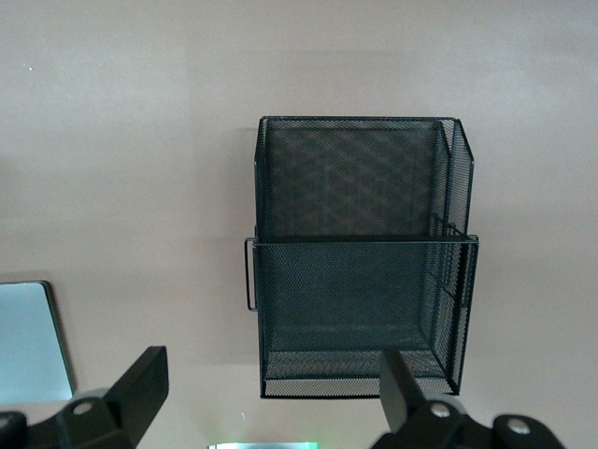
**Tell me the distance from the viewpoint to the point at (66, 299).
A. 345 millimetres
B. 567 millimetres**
B.

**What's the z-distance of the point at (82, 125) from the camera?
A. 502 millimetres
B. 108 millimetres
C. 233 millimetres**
A.

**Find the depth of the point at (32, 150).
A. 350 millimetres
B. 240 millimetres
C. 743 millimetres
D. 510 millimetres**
D.

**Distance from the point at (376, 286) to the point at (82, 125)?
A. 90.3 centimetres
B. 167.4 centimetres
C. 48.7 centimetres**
C.

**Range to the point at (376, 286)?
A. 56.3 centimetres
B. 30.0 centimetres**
A.

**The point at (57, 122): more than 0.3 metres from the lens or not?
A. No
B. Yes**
B.

